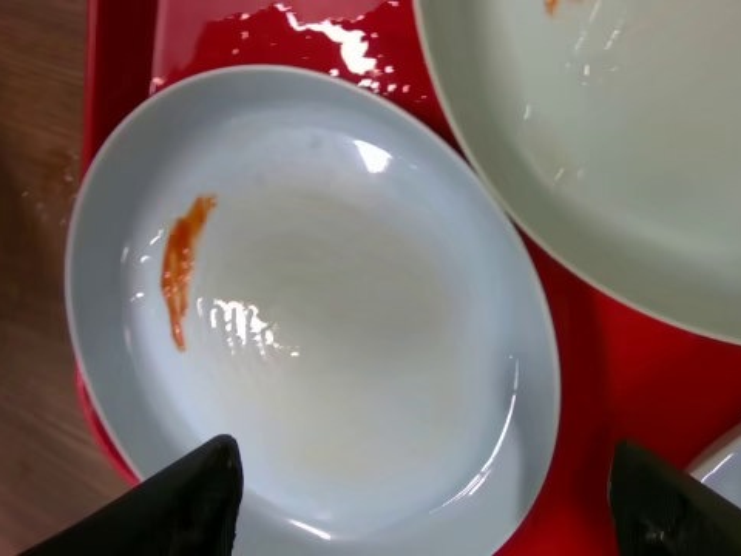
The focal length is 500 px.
**Is the claim 'the large red rectangular plastic tray at pixel (664, 385) is not on the left side of the photo' correct?**
Yes.

**Should a rope on the large red rectangular plastic tray at pixel (664, 385) be pulled leftwards to centre it in the frame?**
Yes.

